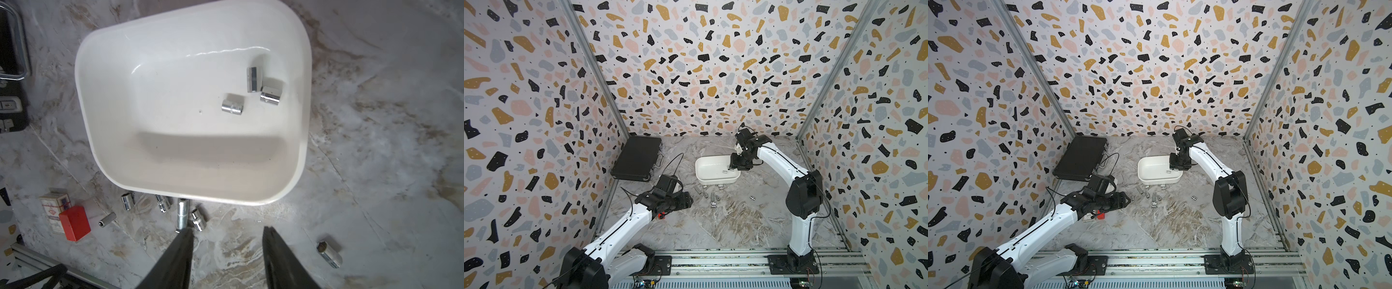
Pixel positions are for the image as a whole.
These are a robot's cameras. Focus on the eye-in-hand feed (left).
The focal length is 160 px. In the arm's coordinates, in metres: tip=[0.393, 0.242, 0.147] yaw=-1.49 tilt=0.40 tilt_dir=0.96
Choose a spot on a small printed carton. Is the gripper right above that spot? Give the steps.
Small printed carton: pixel (55, 205)
Going straight down, the gripper lands at: (258, 165)
Offset right in the image ≈ -0.417 m
Offset up in the image ≈ -0.124 m
Image right, in the arm's axes = (cos(yaw), sin(yaw)) = (cos(-1.49), sin(-1.49)) = (0.081, -0.997)
Image up, in the arm's axes = (-sin(yaw), cos(yaw)) = (0.997, 0.081)
Move = offset right · image right + offset up · image up = -0.417 · (0.081, -0.997) + (-0.124) · (0.997, 0.081) = (-0.157, 0.406) m
Goal = tip + move = (0.393, 0.242) + (-0.157, 0.406) = (0.236, 0.648) m
Distance to move = √((-0.157)² + 0.406²) = 0.435 m
Lined up (within 0.02 m)? 0.435 ≥ 0.02, so no
